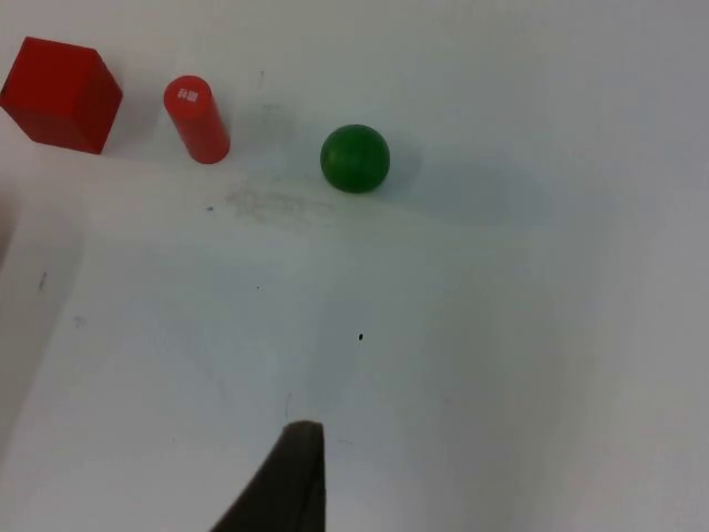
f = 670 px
Query: the cylinder at (191, 104) broader than 70 mm
Answer yes or no.
Result: No
Query: camera to the block at (60, 93) distance pls
Result: Maybe 414 mm.
